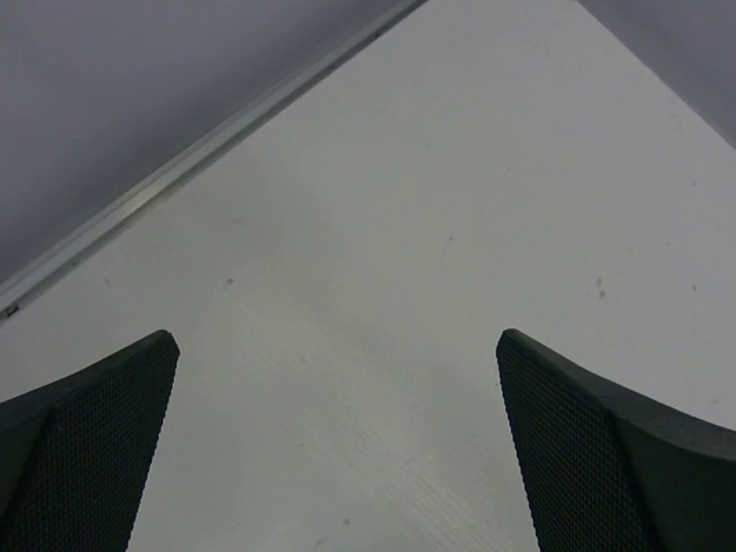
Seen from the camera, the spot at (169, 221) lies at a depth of 16 inches.
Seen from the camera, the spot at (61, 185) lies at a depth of 15 inches.
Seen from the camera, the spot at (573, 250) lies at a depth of 19 inches.
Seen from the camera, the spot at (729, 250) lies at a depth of 20 inches.
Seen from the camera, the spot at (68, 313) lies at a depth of 15 inches.
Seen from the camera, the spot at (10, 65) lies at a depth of 11 inches.
